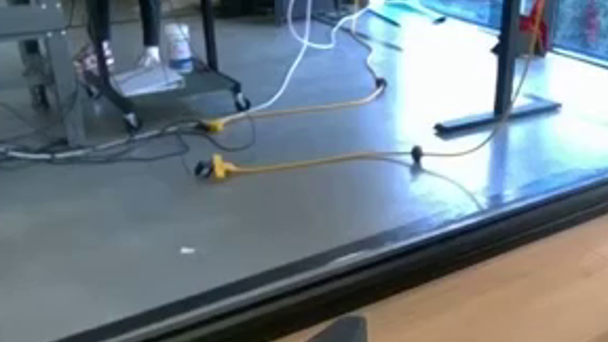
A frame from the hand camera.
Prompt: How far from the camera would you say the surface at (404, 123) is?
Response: 311.7 centimeters.

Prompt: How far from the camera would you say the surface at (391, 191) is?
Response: 248.7 centimeters.

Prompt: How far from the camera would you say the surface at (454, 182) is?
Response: 253.7 centimeters.

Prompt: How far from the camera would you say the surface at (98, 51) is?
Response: 308.7 centimeters.

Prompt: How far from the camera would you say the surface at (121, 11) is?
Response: 382.1 centimeters.

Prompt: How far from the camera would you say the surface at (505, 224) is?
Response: 46.7 centimeters.

